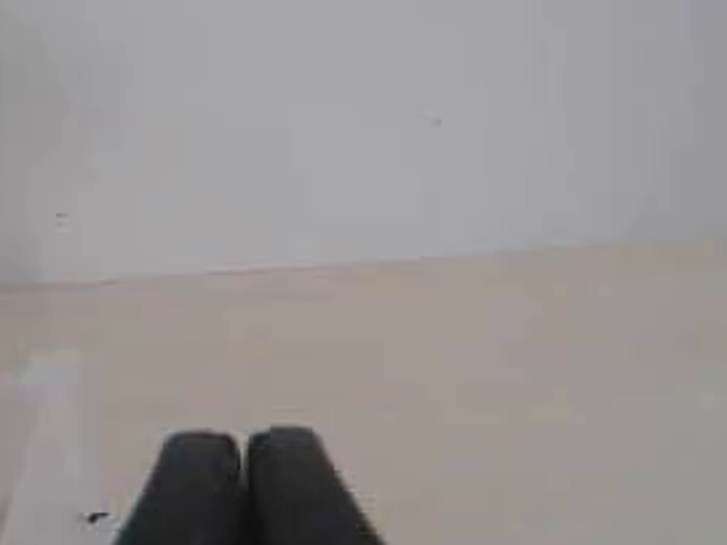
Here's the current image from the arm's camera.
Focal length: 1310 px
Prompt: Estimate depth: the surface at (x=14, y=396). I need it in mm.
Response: 599 mm.

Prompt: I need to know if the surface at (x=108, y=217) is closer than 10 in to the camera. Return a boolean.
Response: false

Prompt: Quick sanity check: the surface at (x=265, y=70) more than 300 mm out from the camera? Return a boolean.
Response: true

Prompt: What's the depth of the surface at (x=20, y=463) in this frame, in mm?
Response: I'd say 547 mm.

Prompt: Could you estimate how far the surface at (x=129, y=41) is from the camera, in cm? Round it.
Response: That's 66 cm.

